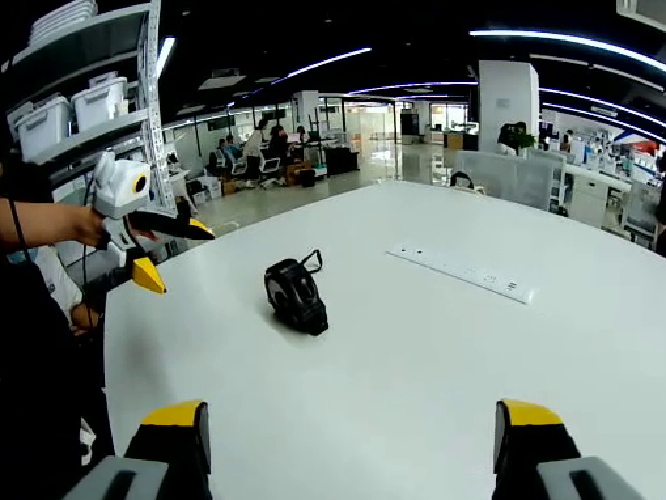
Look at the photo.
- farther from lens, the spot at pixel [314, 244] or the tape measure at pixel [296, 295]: spot at pixel [314, 244]
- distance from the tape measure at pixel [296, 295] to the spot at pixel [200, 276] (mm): 315
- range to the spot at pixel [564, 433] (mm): 53
